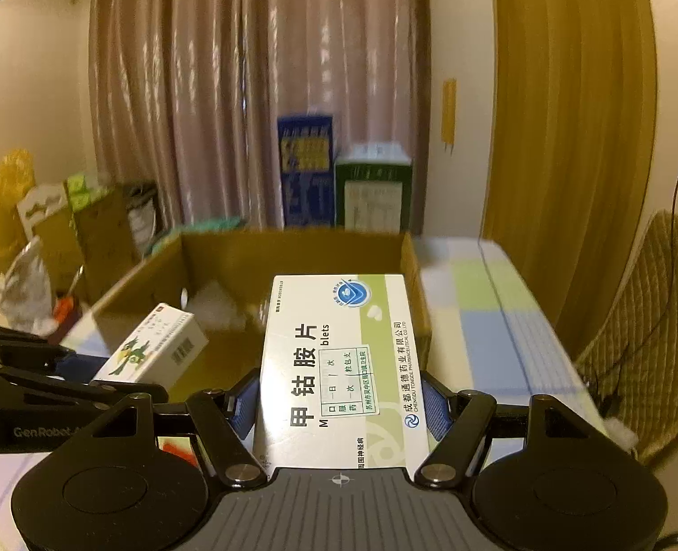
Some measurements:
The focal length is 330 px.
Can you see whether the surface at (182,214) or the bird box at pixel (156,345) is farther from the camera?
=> The more distant is the surface at (182,214).
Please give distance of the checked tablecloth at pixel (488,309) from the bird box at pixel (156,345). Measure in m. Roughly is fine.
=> About 0.48 meters, straight-line.
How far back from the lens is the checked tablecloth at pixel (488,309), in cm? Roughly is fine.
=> About 50 centimeters.
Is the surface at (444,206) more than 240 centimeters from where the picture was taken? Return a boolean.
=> False
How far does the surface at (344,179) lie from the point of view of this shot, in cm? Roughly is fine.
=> I'd estimate 53 centimeters.
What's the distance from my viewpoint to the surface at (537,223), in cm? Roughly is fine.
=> Roughly 70 centimeters.
